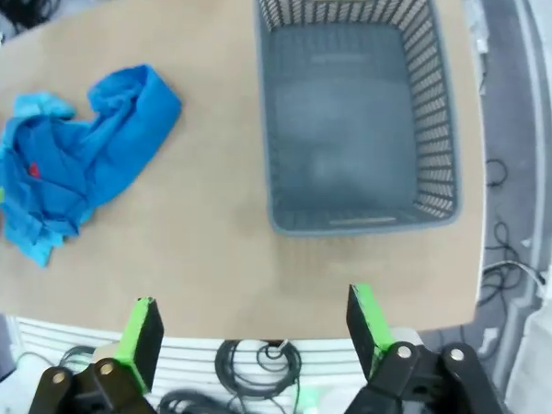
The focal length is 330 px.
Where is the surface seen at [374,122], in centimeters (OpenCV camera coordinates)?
(14.3, -12.2, 46.1)

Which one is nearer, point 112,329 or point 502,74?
point 112,329

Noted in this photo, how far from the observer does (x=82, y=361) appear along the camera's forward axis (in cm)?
67.6

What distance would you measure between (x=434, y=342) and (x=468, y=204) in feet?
3.970

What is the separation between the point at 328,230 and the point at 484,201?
0.971 feet

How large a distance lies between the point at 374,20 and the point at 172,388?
2.769 ft

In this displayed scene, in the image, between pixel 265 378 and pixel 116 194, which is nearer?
pixel 116 194

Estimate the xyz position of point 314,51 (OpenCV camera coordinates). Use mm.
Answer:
(57, -231, 456)

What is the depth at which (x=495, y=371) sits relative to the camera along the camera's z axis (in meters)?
1.365

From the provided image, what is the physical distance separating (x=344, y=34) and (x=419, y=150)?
0.205 meters

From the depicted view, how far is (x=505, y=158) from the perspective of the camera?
4.189 feet

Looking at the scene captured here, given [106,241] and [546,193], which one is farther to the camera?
[546,193]

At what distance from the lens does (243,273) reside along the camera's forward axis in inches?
19.47

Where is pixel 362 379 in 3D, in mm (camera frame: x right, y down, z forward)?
(192, 376, 648)

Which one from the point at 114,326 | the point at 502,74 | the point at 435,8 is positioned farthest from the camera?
the point at 502,74

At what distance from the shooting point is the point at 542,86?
1.193 metres

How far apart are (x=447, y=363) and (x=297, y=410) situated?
2.235ft

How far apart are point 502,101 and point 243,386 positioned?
155.6cm

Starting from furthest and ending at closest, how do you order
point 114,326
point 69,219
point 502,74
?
point 502,74 > point 114,326 > point 69,219

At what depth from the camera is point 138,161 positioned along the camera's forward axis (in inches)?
18.66

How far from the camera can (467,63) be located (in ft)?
1.453

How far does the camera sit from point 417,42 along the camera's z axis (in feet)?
1.287

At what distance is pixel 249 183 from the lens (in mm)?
481
